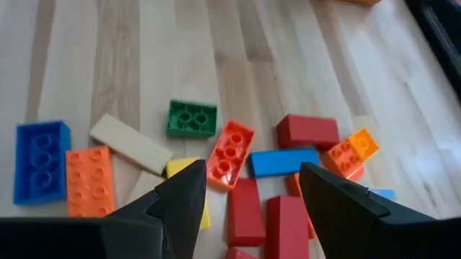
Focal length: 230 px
Am I right that the orange brick at (230, 155) is wider than 6 centimeters?
Options: Yes | No
Answer: No
The orange brick at (230, 155) length?
Options: 2.3 centimeters | 6.9 centimeters | 12.0 centimeters | 4.0 centimeters
Answer: 6.9 centimeters
